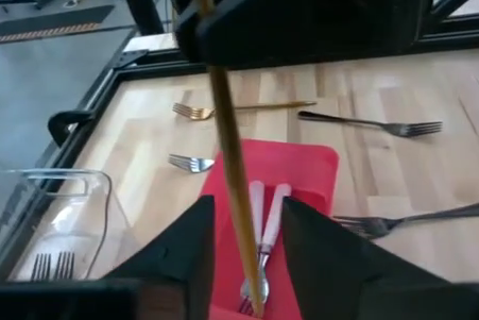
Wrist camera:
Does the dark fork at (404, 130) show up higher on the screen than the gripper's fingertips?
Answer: yes
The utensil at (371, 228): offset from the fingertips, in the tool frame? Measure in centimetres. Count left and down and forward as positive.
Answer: (-14.6, 13.9, 20.5)
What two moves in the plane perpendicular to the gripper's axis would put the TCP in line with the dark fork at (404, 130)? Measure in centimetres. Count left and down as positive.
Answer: (-22.4, 6.8)
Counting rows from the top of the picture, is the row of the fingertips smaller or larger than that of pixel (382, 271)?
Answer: smaller
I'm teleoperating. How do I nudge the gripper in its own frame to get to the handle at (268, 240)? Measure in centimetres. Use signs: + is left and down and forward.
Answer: (-4.1, 15.2, 20.3)
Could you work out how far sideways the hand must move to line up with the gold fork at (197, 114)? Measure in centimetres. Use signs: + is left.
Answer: 4.4
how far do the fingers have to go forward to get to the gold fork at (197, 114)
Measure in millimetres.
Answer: 429
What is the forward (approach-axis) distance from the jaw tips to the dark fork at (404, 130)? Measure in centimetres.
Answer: 31.8
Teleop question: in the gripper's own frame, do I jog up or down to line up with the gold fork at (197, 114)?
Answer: down
